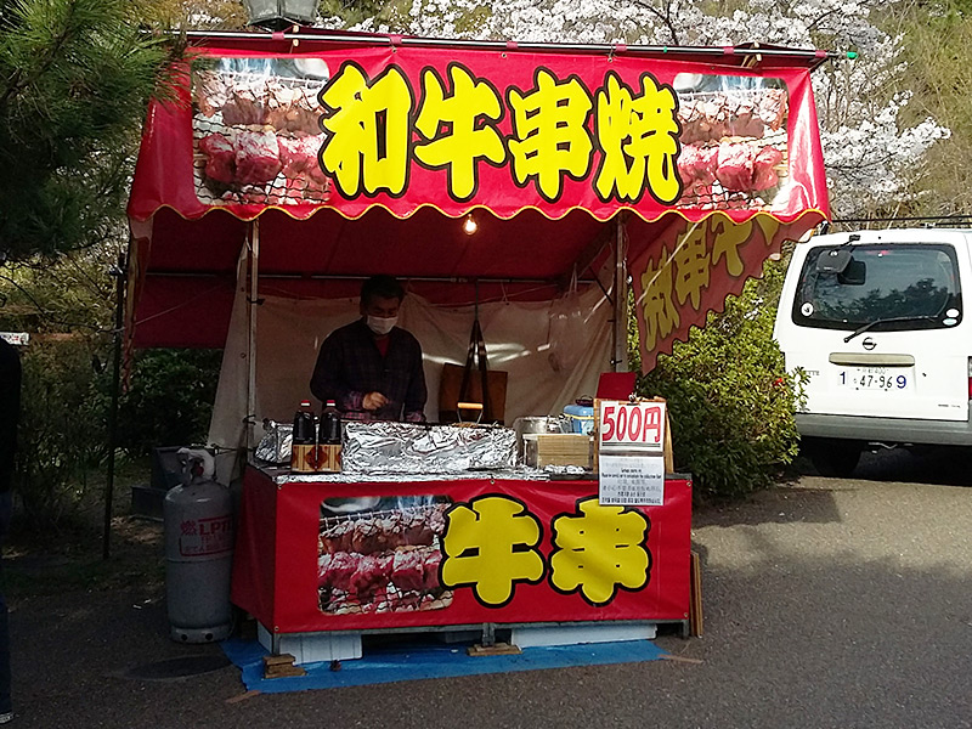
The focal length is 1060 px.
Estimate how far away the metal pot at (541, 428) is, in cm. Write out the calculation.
Endpoints: (517, 449), (561, 420)
Physical size: about 28.3 cm
Size in pixels = sqrt((561 - 517)^2 + (449 - 420)^2) = 53 px
Depth = focal length * physical size / size in pixels = 1060 * 28.3 / 53 = 566.0 cm
